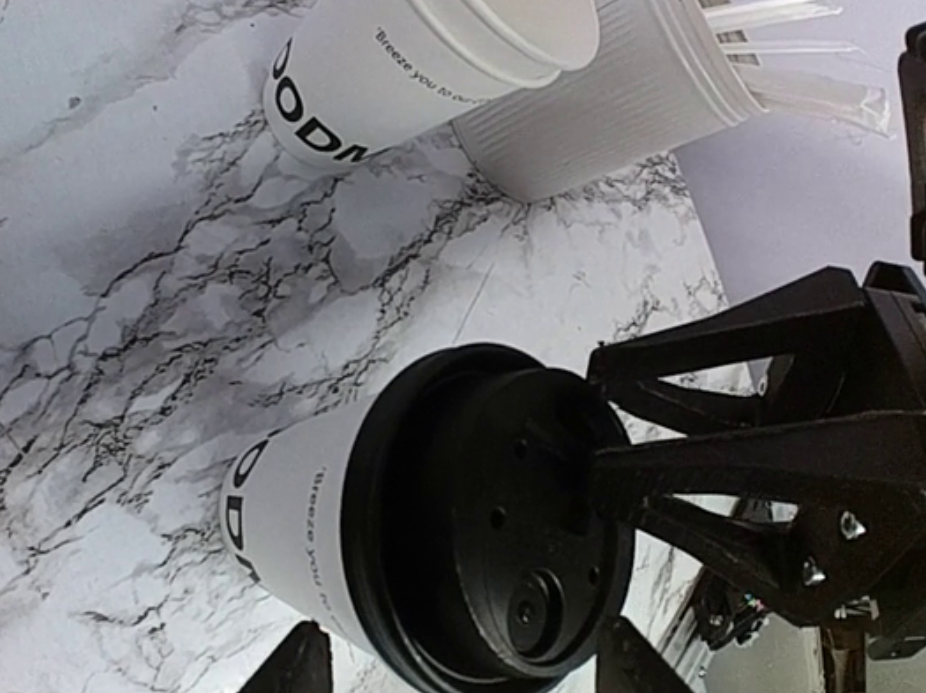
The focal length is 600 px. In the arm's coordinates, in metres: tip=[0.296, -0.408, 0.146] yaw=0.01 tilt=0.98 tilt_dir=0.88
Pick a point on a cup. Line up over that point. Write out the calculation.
Cup: at (459, 7)
Spot straight below the gripper: (399, 631)
Error right in the image ≈ 0.017 m
Error up in the image ≈ 0.158 m
Image right, in the arm's axes = (cos(yaw), sin(yaw)) = (cos(0.01), sin(0.01)) = (1.000, 0.010)
Image up, in the arm's axes = (-sin(yaw), cos(yaw)) = (-0.010, 1.000)
Move = error right × image right + error up × image up = 0.017 × (1.000, 0.010) + 0.158 × (-0.010, 1.000) = (0.015, 0.158) m
New position = tip + move = (0.296, -0.408) + (0.015, 0.158) = (0.311, -0.250) m
Length of the move = √(0.015² + 0.158²) = 0.159 m
Lined up before moving (within 0.02 m)? 0.159 ≥ 0.02, so no
